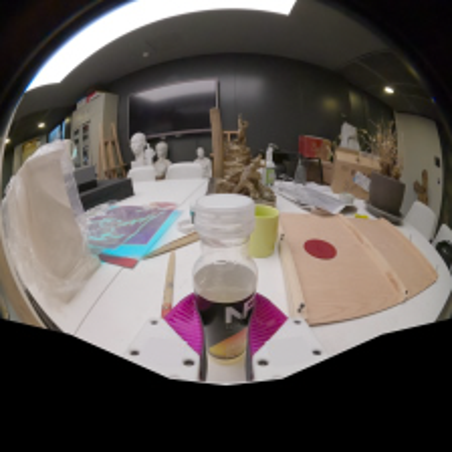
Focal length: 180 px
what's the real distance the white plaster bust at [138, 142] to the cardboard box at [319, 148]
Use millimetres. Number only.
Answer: 2523
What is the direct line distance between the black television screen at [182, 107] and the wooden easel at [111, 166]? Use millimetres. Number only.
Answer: 1441
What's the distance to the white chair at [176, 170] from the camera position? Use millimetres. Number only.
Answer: 1616
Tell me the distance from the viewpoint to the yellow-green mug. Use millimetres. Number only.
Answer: 359
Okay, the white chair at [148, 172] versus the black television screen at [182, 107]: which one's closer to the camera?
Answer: white chair
